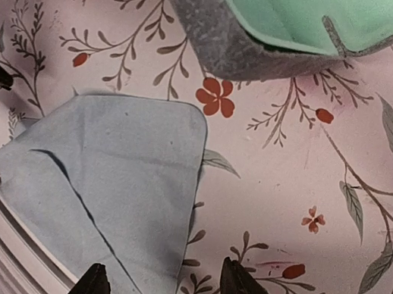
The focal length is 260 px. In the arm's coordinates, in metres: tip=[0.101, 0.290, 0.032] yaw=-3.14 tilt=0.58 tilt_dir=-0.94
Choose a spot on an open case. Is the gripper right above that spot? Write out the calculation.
Open case: at (274, 15)
Where the gripper would land: (181, 253)
Gap right in the picture ~ 0.046 m
Gap up in the picture ~ 0.106 m
Picture right, in the arm's axes = (cos(yaw), sin(yaw)) = (cos(-3.14), sin(-3.14)) = (-1.000, -0.002)
Picture up, in the arm's axes = (-sin(yaw), cos(yaw)) = (0.002, -1.000)
Move = gap right * picture right + gap up * picture up = 0.046 * (-1.000, -0.002) + 0.106 * (0.002, -1.000) = (-0.046, -0.106) m
New position = tip + move = (0.101, 0.290) + (-0.046, -0.106) = (0.055, 0.184) m
Distance to move = sqrt((-0.046)**2 + (-0.106)**2) = 0.116 m
Lined up (within 0.02 m)? 0.116 >= 0.02, so no
